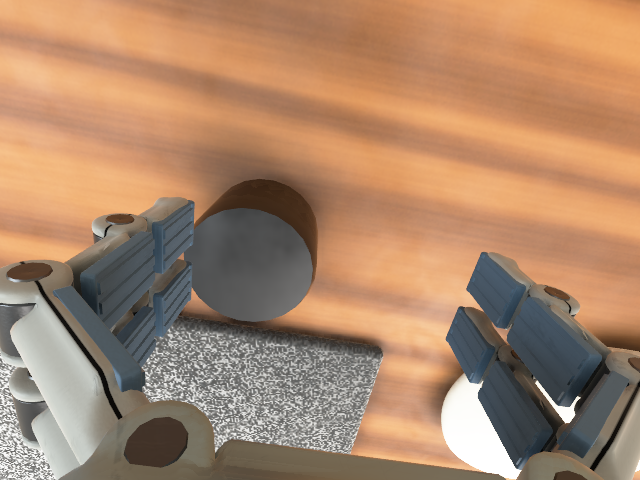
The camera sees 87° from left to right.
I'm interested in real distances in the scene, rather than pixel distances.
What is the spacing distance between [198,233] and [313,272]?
60 mm

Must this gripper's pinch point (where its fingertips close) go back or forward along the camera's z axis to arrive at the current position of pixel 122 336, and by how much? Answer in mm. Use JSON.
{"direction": "back", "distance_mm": 48}

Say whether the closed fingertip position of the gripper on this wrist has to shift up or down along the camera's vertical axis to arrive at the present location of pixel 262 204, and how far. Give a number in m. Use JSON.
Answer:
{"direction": "up", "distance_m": 0.033}

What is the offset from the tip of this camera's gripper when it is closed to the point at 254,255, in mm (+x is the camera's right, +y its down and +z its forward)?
(-38, -8, 21)

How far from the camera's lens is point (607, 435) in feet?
0.206

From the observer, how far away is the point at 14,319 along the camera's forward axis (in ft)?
0.229

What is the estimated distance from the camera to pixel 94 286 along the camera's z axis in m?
0.079

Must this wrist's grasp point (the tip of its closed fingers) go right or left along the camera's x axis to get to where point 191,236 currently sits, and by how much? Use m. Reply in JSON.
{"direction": "left", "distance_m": 0.057}

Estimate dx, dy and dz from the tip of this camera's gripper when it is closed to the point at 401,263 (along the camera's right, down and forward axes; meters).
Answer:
(0.050, 0.000, 0.078)

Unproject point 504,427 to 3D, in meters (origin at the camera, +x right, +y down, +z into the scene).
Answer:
(0.062, 0.063, 0.112)

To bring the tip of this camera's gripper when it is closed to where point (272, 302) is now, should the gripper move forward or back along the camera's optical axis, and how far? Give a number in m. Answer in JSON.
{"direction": "forward", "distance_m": 0.032}

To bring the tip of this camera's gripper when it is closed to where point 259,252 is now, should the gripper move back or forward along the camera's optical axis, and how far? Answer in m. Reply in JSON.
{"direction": "forward", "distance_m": 0.020}

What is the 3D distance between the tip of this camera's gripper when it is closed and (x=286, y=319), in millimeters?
111

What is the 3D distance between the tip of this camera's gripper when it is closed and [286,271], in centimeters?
3.3

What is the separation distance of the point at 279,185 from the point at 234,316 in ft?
0.260

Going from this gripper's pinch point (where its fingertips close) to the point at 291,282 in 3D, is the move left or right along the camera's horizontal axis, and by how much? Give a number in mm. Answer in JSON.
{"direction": "left", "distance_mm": 20}

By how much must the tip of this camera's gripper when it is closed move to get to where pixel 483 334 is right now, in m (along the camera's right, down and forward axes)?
(0.061, 0.022, -0.013)

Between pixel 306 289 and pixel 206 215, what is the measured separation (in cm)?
6.3

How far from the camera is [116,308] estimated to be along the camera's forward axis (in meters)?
0.090

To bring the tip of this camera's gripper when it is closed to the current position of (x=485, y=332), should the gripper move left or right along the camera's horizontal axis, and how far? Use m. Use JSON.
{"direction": "right", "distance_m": 0.062}
